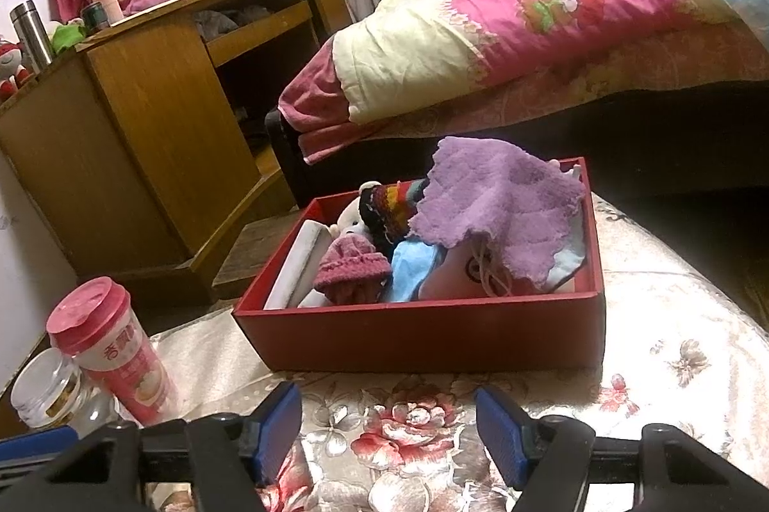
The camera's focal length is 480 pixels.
**Let me know whether the small pink knit hat exceeds 9 cm in width. Write 1 for yes and 0 for no.**
0

**What is the distance between the pink-lidded cup at [93, 325] and the red box at [524, 331], measured point to point? Use a full sentence.**
The direct distance between the pink-lidded cup at [93, 325] and the red box at [524, 331] works out to 31.5 cm.

**What depth does the camera see the small pink knit hat at? Use a full sentence.**
Along the camera's viewing axis, the small pink knit hat is 35.2 cm out.

